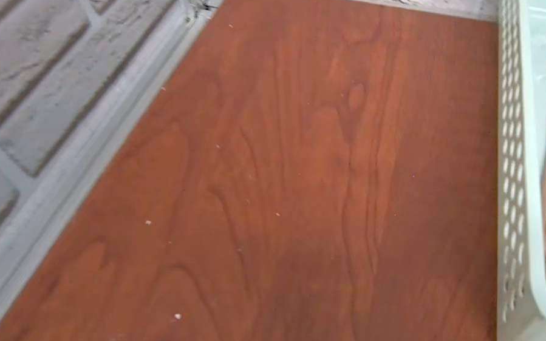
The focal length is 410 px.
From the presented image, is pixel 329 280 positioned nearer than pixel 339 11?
Yes

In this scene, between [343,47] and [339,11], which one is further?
[339,11]

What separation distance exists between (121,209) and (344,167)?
0.463ft

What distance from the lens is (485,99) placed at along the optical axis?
28.5cm

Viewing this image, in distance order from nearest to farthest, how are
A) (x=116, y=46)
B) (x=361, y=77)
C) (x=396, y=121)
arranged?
(x=396, y=121) → (x=361, y=77) → (x=116, y=46)

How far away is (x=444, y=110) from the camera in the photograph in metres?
0.288

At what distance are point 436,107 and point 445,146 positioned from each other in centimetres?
3.6

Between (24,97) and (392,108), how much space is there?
25.3 cm

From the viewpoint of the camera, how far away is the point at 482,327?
7.88 inches

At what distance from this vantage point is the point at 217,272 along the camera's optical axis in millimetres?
252

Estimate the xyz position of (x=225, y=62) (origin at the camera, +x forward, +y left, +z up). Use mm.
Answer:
(356, 34, 83)

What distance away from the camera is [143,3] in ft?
1.364

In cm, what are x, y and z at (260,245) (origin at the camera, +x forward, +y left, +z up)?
(25.7, 0.4, -4.2)

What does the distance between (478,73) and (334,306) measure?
0.685 ft

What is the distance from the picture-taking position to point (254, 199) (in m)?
0.275

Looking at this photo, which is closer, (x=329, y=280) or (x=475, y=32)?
(x=329, y=280)

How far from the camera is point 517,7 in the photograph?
0.743 ft

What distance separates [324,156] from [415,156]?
0.064 m

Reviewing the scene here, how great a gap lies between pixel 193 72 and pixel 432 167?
8.04 inches

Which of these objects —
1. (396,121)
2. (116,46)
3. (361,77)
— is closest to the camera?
(396,121)

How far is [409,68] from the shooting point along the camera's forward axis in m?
0.318

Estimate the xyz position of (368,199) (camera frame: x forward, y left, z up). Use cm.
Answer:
(25.8, -6.3, -1.8)

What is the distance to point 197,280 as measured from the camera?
0.828ft
